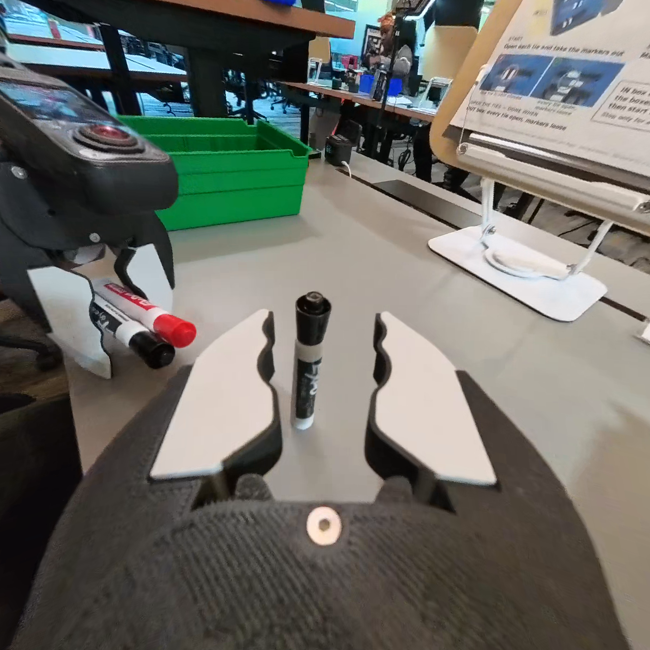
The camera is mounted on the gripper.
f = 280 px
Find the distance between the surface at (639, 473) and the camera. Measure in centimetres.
21.7 cm.
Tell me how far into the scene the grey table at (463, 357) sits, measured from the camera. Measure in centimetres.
29.1 cm.
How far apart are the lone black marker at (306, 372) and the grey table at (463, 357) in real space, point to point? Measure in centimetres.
19.5 cm.
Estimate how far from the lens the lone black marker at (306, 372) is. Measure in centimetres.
17.0 cm.
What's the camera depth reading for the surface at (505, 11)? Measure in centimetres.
33.2 cm.
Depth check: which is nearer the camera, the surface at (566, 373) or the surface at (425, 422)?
The surface at (425, 422).
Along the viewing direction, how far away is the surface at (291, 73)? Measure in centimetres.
85.5 cm.
